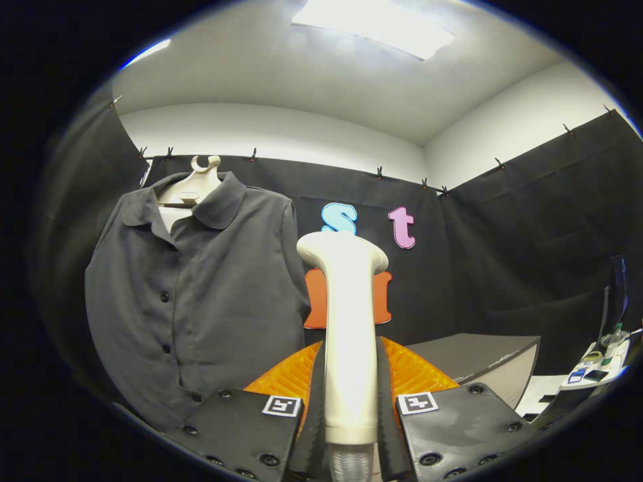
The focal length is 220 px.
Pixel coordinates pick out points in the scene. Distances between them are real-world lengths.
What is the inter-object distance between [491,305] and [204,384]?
1450mm

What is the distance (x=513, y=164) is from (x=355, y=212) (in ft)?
3.764

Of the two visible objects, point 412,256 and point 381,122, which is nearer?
point 412,256

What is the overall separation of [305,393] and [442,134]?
302.6 cm

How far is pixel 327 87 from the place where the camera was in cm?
172.3

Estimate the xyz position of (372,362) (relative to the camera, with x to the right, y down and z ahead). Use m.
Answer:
(0.025, 0.075, 0.098)

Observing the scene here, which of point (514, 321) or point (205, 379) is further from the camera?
point (514, 321)

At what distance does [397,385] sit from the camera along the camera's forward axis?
0.073 metres

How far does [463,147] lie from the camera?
6.012 ft

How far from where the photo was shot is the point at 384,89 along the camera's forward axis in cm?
168.3

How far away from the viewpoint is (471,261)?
1.198m

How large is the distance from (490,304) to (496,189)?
879 mm

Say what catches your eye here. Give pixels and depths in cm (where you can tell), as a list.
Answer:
- grey shirt (199, 294): 30.3 cm
- hanger (195, 185)

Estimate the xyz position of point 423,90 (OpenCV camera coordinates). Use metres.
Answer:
(0.980, -1.860, 1.592)

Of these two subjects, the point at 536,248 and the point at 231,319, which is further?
the point at 536,248

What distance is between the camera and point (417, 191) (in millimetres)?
1451

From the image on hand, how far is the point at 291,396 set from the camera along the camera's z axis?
2.76 inches

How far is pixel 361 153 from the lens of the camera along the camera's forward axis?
2.102 meters
